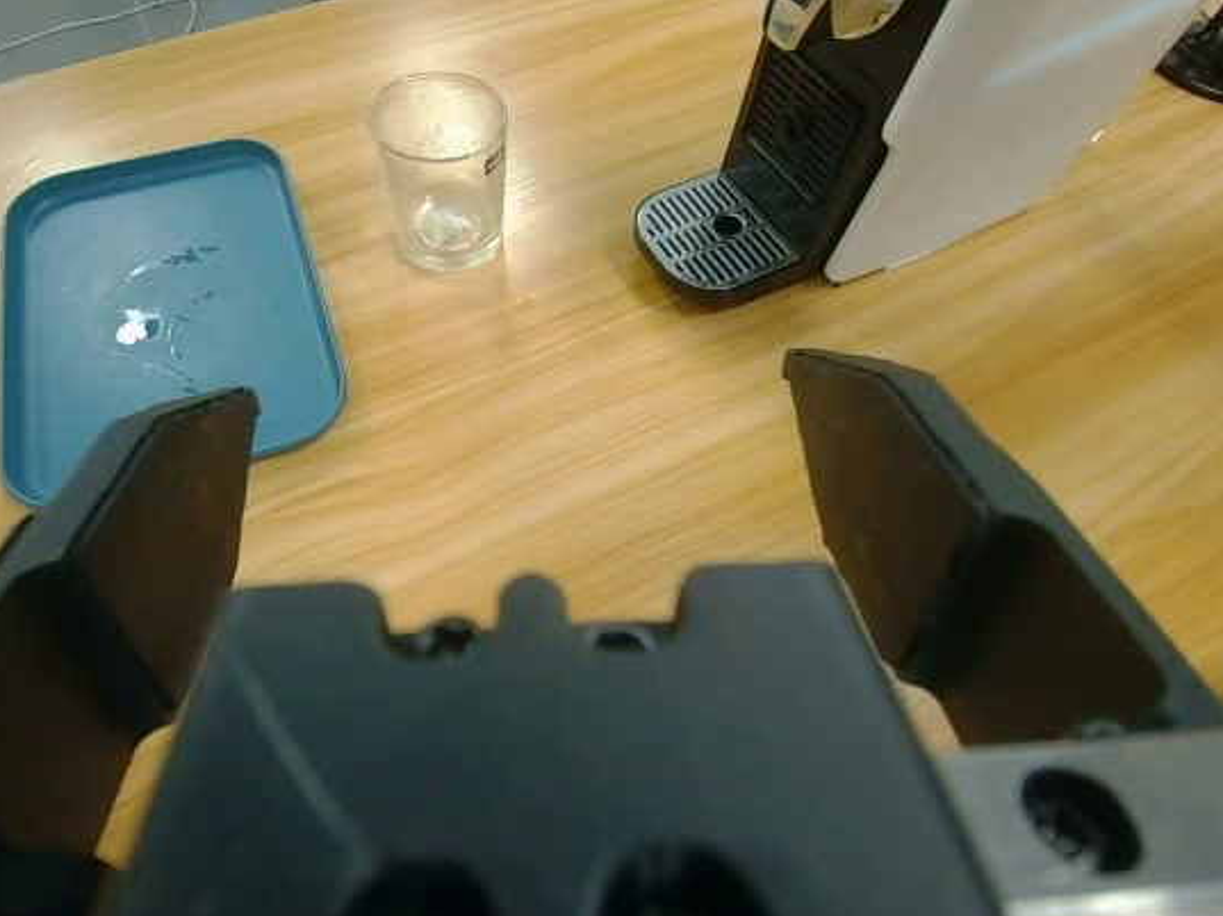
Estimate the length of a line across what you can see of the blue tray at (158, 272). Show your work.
Real span ≈ 17.3 cm
Opposite edges: (2, 350), (318, 281)
Apparent span = √((318 − 2)² + (350 − 281)²) = 323 px
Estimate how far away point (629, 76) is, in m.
0.503
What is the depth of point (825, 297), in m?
0.405
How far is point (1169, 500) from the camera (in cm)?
34.3
